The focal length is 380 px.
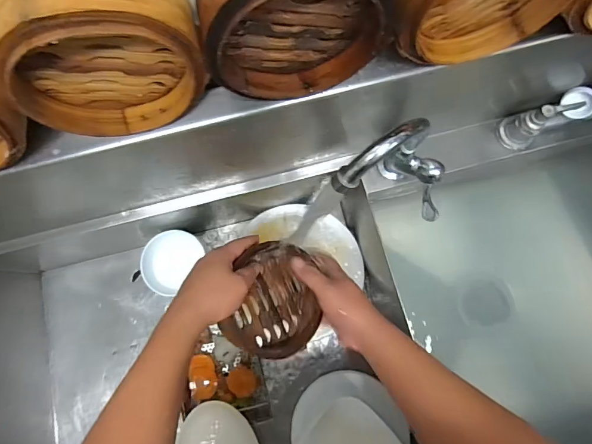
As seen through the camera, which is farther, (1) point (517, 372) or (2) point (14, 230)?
(1) point (517, 372)

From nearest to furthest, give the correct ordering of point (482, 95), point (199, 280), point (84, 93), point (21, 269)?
point (84, 93) → point (199, 280) → point (482, 95) → point (21, 269)

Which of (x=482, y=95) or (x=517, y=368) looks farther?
(x=517, y=368)

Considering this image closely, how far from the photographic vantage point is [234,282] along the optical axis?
0.45 m

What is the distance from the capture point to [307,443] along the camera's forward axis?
0.60 m

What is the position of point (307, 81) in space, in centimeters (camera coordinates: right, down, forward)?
(1.0, -13.1, 34.5)

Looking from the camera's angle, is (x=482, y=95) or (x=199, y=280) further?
(x=482, y=95)

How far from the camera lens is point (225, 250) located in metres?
0.48

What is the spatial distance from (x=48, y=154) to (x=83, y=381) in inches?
19.88

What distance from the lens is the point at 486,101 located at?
23.51 inches

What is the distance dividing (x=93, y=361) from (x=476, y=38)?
0.76 metres

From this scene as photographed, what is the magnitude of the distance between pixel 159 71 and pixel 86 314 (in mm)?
578

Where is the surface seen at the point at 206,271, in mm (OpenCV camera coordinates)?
(-106, 56, 449)

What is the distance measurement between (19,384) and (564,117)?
3.026 feet

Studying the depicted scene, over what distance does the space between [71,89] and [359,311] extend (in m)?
0.40

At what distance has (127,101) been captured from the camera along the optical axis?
0.33m

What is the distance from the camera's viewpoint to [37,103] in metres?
0.28

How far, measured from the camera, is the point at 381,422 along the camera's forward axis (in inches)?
24.37

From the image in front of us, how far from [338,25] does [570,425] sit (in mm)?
761

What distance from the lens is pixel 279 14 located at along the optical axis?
0.28 metres

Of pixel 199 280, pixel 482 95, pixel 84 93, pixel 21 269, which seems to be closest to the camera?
pixel 84 93

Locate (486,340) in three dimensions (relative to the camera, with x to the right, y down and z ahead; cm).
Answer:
(33.7, 20.8, 72.3)

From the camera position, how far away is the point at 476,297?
0.73 meters
